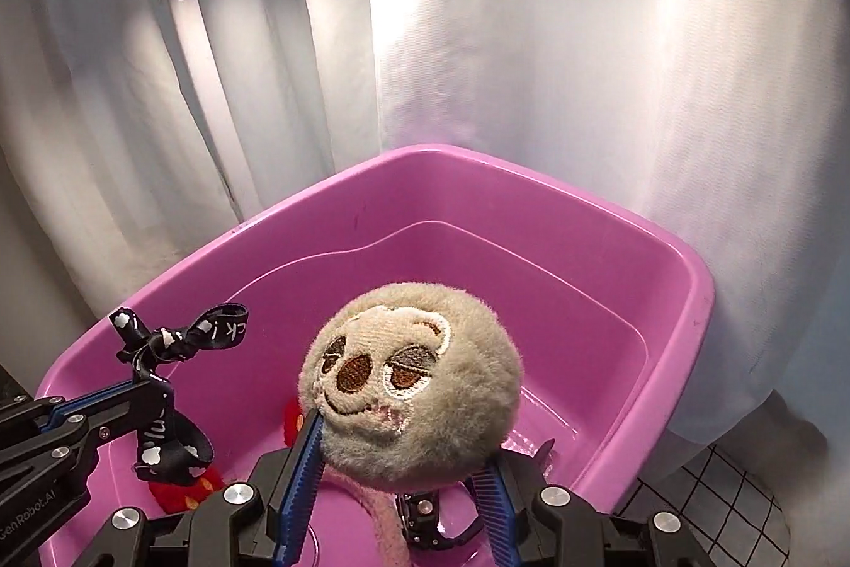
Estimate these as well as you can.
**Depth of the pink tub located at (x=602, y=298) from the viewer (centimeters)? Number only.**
22.7

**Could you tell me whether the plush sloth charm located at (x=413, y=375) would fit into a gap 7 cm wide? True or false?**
True.

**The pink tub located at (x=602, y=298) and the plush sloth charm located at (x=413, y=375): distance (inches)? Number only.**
7.4

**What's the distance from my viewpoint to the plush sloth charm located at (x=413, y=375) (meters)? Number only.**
0.094

